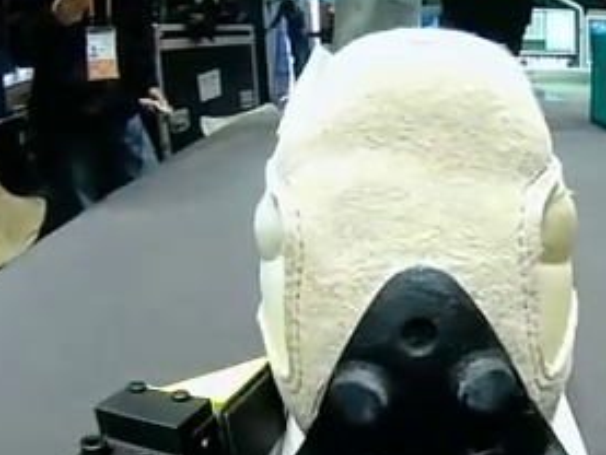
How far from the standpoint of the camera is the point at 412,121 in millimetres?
74

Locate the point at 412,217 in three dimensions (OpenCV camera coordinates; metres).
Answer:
(0.018, -0.002, 0.075)

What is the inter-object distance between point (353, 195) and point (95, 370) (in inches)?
7.13

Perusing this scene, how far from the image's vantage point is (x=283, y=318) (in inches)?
3.23

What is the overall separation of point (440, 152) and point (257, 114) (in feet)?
3.00

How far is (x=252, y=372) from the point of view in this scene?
0.11 meters

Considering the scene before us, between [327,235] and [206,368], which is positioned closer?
[327,235]

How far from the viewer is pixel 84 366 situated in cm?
20.4

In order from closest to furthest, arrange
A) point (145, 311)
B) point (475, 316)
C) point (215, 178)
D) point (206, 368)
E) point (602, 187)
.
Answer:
1. point (475, 316)
2. point (206, 368)
3. point (145, 311)
4. point (602, 187)
5. point (215, 178)

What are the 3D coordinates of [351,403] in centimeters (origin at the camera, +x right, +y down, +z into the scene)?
(0.6, 2.8, 7.0)

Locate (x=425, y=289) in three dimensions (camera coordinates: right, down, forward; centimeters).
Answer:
(1.8, 1.0, 6.9)

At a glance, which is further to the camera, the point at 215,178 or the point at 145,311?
the point at 215,178

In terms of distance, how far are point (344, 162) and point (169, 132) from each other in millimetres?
2111

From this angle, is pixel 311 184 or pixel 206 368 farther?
pixel 206 368

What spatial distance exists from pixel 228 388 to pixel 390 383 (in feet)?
0.15

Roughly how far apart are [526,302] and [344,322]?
0.03 meters

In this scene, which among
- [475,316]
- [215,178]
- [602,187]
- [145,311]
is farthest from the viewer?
[215,178]

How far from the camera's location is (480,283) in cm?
7.1

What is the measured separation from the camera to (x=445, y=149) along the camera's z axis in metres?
0.07

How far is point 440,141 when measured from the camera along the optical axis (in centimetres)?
7.3

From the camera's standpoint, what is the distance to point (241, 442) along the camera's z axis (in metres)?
0.10

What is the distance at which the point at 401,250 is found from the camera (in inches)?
2.95

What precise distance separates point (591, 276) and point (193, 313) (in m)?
0.21
